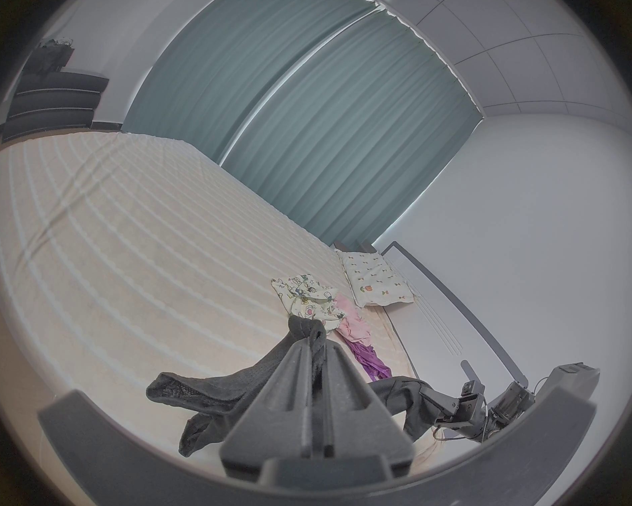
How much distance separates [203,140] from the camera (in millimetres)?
1330

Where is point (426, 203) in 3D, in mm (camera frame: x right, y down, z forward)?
(1112, -497, 1532)

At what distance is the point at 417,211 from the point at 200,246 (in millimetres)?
1820

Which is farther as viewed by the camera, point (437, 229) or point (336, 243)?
point (336, 243)

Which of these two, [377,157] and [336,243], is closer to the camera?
[377,157]

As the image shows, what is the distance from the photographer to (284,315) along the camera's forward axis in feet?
1.750

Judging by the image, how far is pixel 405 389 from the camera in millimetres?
201

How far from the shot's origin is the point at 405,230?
62.26 inches

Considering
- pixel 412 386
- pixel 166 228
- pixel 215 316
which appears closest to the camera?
pixel 412 386

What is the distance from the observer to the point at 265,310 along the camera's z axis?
0.492 meters

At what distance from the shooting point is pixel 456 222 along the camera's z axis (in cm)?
112.2

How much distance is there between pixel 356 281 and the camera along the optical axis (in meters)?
1.175

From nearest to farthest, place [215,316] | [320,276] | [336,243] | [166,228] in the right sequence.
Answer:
[215,316] → [166,228] → [320,276] → [336,243]

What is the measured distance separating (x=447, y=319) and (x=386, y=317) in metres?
0.412

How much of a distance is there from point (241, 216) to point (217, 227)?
8.90 inches

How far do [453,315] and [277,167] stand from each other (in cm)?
178.8

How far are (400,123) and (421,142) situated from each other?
0.306m

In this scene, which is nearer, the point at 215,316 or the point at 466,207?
the point at 215,316

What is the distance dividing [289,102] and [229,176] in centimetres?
90.3

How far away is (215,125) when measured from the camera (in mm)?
1282

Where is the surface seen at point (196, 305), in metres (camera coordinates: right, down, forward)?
(-0.276, 0.121, 0.342)

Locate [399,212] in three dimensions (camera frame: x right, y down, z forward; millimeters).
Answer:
(932, -454, 1799)

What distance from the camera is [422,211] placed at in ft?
5.012
